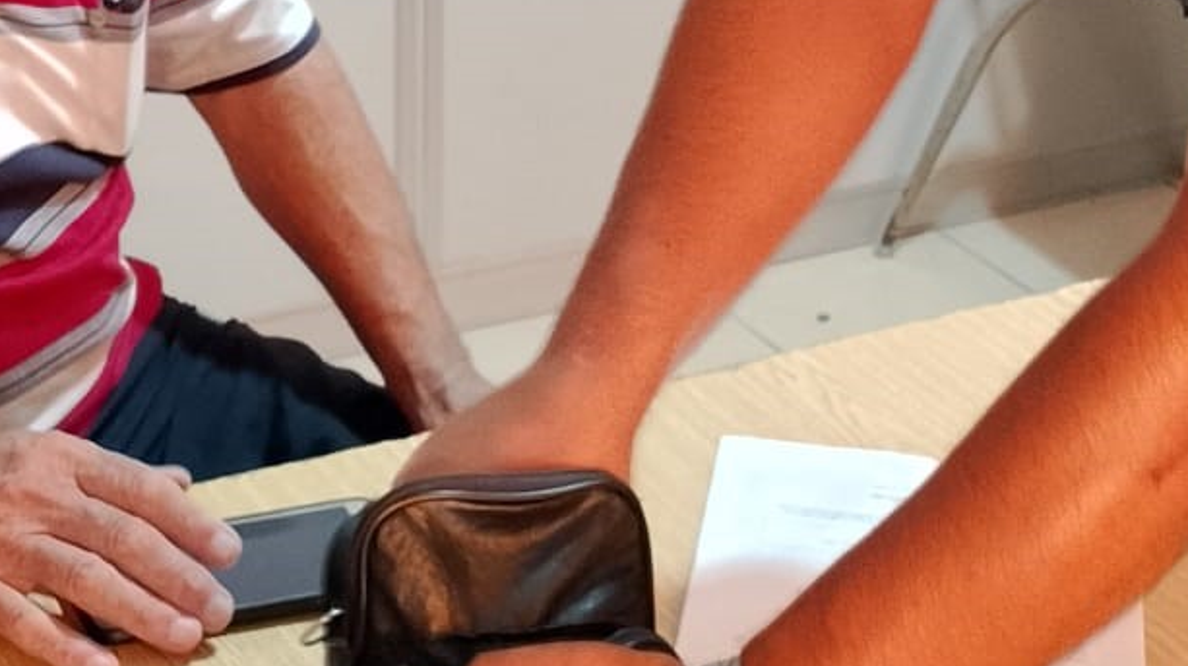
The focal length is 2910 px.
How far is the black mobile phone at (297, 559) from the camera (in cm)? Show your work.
Edge pixels: (233, 524), (351, 523)
Physical span parallel to the image plane ≈ 5.4 cm
Span in the image = √((351 − 233)² + (524 − 523)²) = 118 px
Distance from the camera = focal length × physical span / span in the image = 2910 × 5.4 / 118 = 133.2 cm
